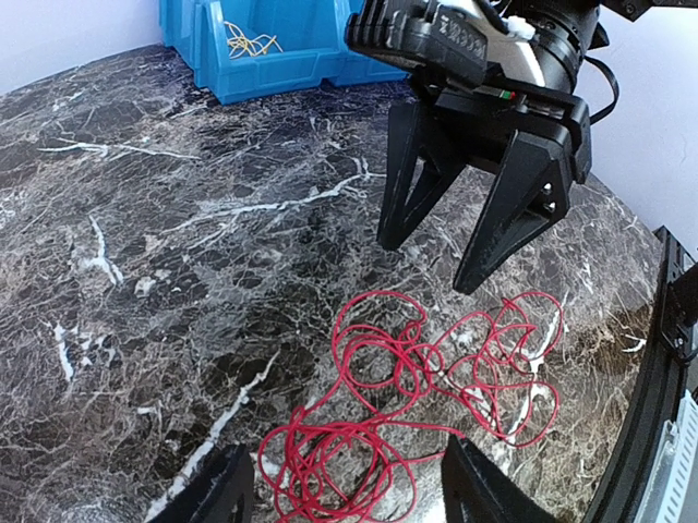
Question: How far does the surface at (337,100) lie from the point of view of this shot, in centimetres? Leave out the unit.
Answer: 40.9

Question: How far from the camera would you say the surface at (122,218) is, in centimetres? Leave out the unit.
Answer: 24.6

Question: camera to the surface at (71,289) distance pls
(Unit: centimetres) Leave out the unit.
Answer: 20.5

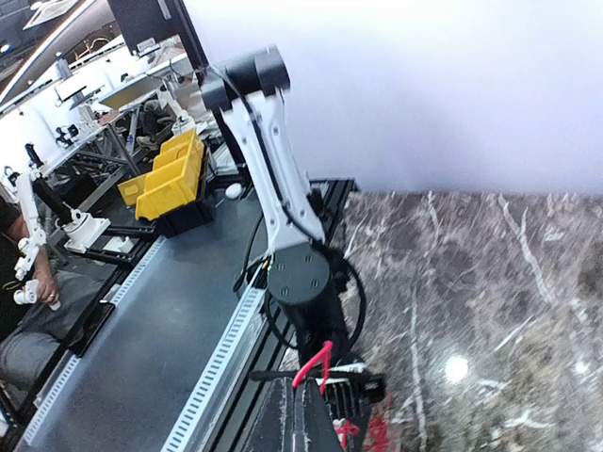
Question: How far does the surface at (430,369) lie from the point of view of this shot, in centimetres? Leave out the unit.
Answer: 39.4

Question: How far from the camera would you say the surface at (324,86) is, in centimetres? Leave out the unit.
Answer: 64.4

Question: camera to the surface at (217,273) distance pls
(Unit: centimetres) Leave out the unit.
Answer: 67.3

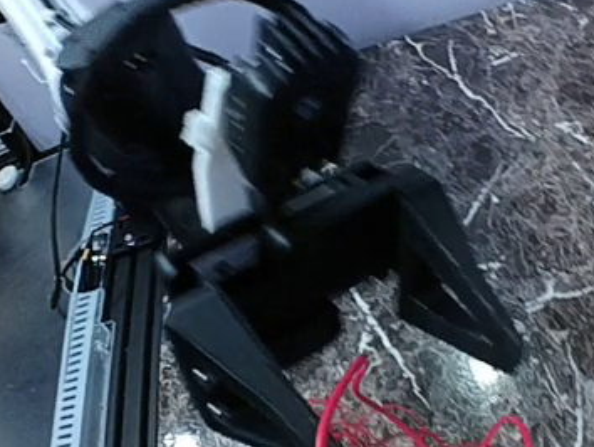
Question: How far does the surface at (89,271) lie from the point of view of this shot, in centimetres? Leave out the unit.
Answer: 66.7

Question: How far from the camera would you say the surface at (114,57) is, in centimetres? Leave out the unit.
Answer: 22.1

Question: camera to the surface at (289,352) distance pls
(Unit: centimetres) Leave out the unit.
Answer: 23.3

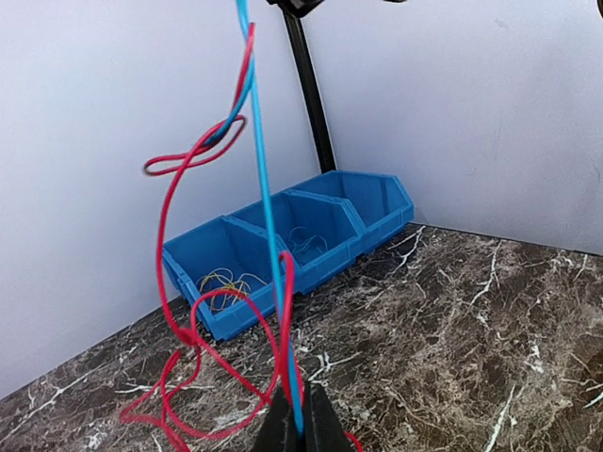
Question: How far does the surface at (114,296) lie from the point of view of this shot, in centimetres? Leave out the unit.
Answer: 56.1

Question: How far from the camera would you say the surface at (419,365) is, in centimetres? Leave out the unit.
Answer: 31.6

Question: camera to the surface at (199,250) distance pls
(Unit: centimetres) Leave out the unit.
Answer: 62.5

